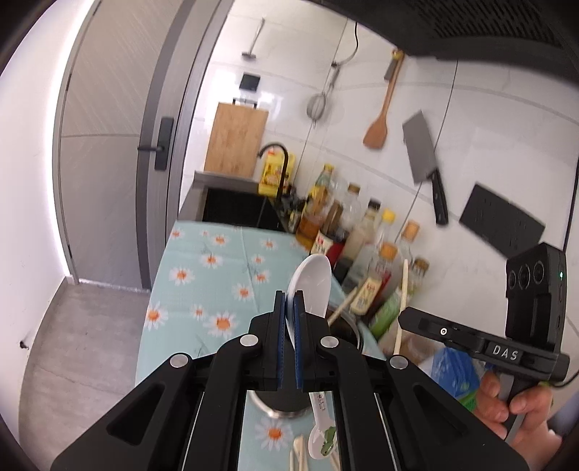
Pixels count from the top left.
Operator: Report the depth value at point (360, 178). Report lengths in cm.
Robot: The distance between the lens and point (360, 178) is 66.2 centimetres.
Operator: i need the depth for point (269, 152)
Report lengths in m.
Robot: Point (269, 152) sits 1.040 metres from the camera.
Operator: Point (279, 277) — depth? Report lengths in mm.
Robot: The depth of point (279, 277) is 557 millimetres.
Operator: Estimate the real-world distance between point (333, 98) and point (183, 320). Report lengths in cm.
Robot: As the crow flies, point (333, 98) to point (183, 320) is 101.4 centimetres.
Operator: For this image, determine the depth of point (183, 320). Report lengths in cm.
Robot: Point (183, 320) has a depth from the camera of 35.5 centimetres.
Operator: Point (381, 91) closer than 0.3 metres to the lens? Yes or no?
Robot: no
